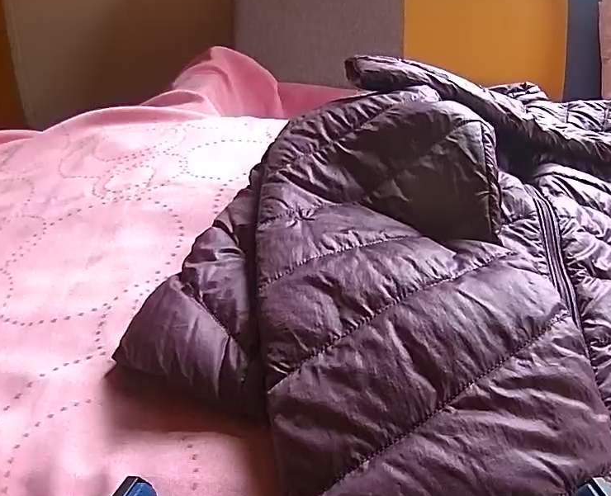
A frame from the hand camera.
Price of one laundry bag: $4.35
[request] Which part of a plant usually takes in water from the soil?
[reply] The roots
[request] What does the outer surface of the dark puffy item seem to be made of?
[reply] It seems to be made of a thin, shiny synthetic fabric such as nylon.
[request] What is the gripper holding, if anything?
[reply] Nothing that can be seen
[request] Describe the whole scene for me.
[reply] A dark purple quilted jacket lies on what looks like a bed with a pink cover patterned with dotted curves. Behind it are grey and yellow-orange panels. The tips of a gripper show at the bottom edge of the photo.
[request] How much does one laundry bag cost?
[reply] One laundry bag costs $4.35.
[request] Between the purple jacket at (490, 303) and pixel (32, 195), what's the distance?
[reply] Approximately 47.1 cm.
